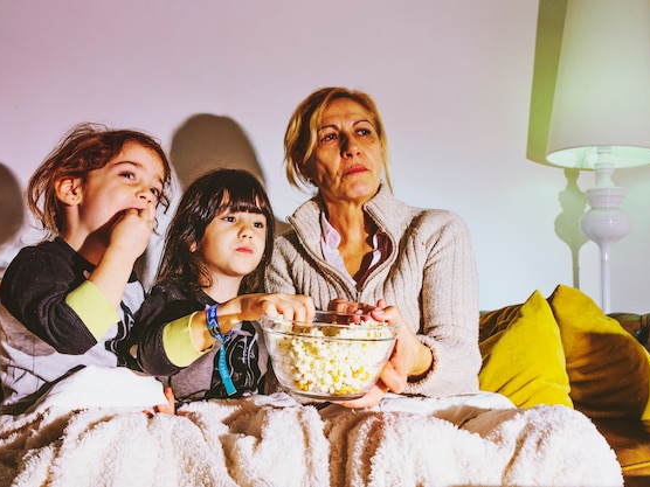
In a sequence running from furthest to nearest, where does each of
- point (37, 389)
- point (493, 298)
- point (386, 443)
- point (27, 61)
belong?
1. point (493, 298)
2. point (27, 61)
3. point (37, 389)
4. point (386, 443)

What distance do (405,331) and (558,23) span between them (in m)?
1.12

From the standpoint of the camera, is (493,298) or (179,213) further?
(493,298)

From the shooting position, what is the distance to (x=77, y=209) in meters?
1.16

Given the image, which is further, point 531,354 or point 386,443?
point 531,354

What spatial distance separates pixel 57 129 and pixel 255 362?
60 centimetres

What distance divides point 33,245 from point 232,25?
611mm

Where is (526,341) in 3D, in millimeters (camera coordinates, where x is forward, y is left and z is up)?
(1418, -442, -215)

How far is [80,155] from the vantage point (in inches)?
47.0

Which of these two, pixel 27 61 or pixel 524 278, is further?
pixel 524 278

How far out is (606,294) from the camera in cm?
170

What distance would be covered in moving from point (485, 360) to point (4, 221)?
103cm

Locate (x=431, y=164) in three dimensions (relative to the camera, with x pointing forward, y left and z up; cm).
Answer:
(153, -25, 19)

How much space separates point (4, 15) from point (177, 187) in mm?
475

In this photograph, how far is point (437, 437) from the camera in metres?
0.87

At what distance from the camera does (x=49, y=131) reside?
49.9 inches

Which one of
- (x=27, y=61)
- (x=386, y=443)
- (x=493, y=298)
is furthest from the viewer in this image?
(x=493, y=298)

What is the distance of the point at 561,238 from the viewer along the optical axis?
5.57 ft

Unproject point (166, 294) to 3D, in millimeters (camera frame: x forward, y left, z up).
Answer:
(1215, 298, -97)

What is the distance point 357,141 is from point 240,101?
26cm

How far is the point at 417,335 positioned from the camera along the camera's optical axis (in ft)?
3.90

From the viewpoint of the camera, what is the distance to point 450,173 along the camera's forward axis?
1555 mm

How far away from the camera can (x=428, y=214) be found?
4.49 feet
